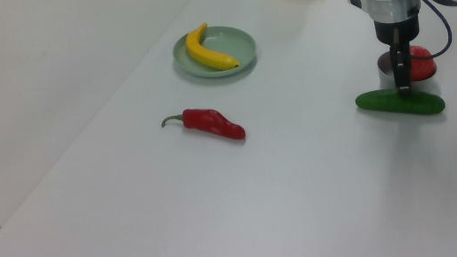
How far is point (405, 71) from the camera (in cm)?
95.2
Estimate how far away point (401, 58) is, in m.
0.957
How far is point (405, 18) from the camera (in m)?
0.912
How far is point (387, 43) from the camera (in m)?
0.963
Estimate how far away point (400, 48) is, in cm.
95.8
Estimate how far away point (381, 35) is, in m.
0.962
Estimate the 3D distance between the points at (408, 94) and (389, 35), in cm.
13.7
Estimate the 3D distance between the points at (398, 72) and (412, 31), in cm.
7.7
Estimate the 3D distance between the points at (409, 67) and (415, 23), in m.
0.088
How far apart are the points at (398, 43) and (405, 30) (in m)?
0.029
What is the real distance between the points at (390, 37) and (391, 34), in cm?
0.8
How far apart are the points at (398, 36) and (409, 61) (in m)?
0.068
